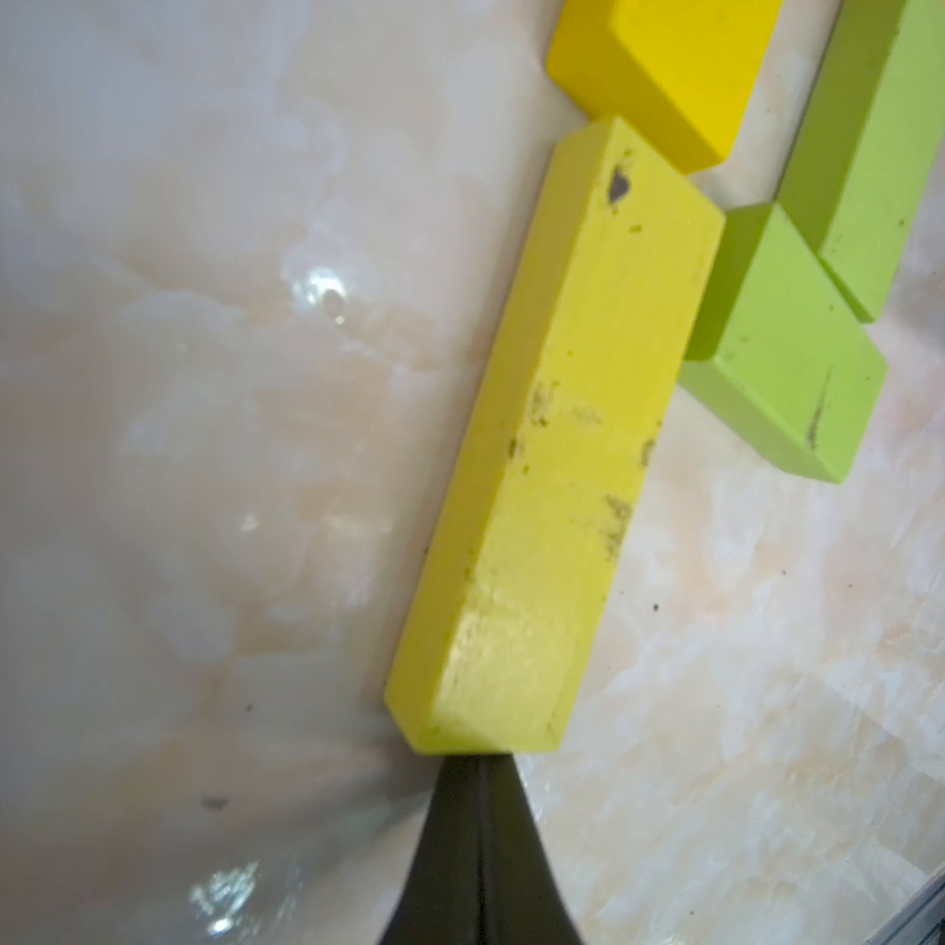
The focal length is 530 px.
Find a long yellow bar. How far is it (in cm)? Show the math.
Position in the image: (584, 362)
Edge pixels: (461, 752), (652, 147)
Size in pixels = √((652 − 461)² + (752 − 147)²) = 634 px
Physical size ≈ 8.3 cm
Depth = focal length × physical size / size in pixels = 530 × 8.3 / 634 = 6.9 cm
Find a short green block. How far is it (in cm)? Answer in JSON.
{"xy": [894, 61], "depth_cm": 10.2}
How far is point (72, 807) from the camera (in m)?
0.07
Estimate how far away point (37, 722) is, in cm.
6.3
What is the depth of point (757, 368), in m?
0.10
